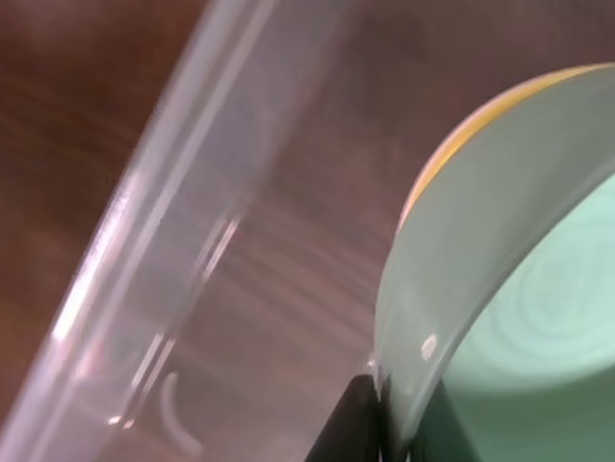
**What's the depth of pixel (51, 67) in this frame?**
Pixel (51, 67) sits about 22.1cm away.

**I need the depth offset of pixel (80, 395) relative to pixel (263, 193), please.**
by 3.7cm

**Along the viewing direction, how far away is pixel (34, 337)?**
25.5cm, roughly.

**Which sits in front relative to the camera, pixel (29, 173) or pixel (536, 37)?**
Going with pixel (536, 37).

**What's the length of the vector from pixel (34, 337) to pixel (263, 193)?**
I get 11.6cm.

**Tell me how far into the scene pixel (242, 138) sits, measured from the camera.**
Close to 21.8cm.

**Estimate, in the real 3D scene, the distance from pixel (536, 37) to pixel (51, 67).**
I get 17.8cm.

